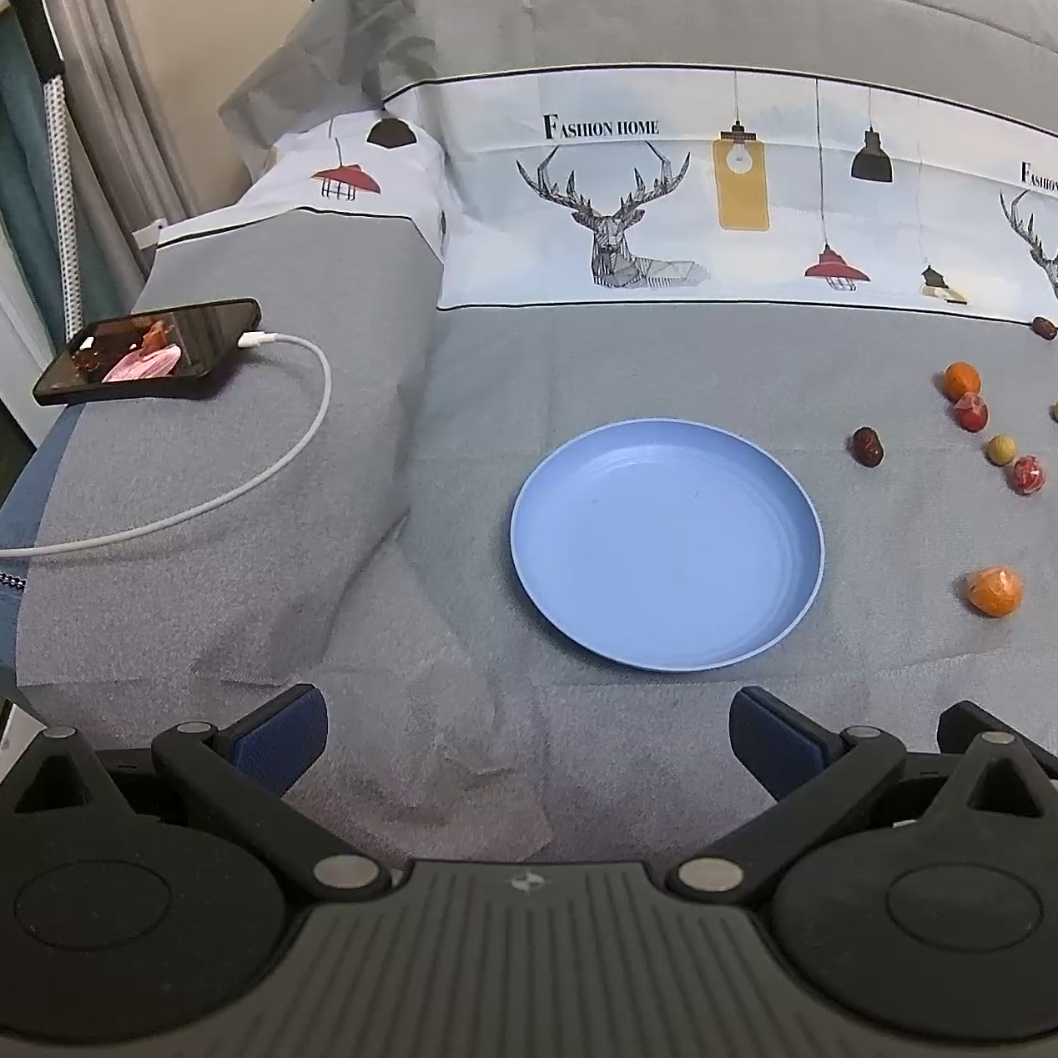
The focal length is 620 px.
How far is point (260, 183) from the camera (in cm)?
47.4
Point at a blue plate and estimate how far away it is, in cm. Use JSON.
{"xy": [664, 542], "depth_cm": 39.7}
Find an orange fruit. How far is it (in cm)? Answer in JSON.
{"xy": [960, 376], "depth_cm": 44.4}
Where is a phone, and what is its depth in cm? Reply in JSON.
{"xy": [177, 350], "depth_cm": 30.2}
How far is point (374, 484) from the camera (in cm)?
34.8
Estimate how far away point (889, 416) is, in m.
0.455
